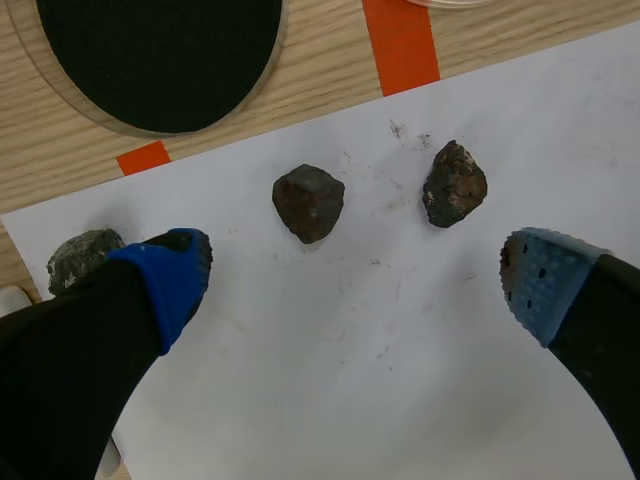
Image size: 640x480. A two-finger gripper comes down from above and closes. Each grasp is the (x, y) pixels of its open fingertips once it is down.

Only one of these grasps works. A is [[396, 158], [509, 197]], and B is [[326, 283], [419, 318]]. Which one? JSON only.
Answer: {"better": "A", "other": "misses"}

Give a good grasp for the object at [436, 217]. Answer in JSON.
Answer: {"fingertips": [[398, 164], [500, 209]]}

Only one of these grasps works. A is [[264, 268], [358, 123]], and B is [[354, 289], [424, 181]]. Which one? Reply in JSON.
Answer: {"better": "A", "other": "misses"}

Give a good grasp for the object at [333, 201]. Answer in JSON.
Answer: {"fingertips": [[249, 166], [363, 231]]}

